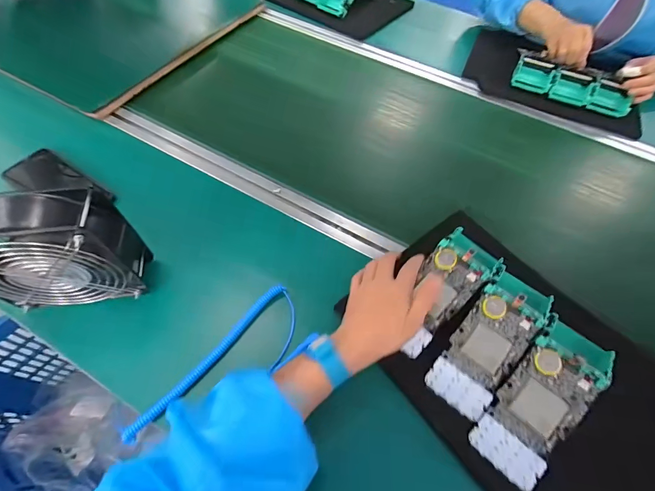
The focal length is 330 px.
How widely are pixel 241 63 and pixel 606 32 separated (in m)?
0.751

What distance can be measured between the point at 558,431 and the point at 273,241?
1.919 ft

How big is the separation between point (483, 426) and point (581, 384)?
0.106m

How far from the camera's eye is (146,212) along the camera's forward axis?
744 mm

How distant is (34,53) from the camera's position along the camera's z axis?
0.808 m

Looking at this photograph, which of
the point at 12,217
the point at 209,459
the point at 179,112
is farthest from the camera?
the point at 179,112

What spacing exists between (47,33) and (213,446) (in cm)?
103.7

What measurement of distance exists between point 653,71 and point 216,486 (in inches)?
35.47

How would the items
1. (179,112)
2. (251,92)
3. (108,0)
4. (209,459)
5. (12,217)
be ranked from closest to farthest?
(209,459) < (12,217) < (179,112) < (251,92) < (108,0)

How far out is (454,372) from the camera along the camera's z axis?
371 mm

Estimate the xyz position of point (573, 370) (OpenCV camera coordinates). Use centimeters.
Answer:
(25.2, 12.8, 34.2)

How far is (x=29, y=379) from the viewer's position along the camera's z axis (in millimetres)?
850

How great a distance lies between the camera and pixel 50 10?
0.778 meters

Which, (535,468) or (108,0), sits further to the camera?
(108,0)

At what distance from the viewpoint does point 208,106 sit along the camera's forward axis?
2.336ft

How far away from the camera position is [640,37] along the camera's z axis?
2.171 feet

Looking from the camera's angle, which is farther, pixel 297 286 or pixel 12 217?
pixel 297 286

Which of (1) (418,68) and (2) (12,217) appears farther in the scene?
(1) (418,68)

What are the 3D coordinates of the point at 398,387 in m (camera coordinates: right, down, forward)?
(0.081, 0.161, 0.378)

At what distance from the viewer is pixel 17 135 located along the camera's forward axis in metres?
0.833

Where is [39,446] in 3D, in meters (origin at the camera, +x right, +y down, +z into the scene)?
(-0.588, 0.410, 0.681)

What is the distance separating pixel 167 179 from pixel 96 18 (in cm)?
50.9

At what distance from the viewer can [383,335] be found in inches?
13.65
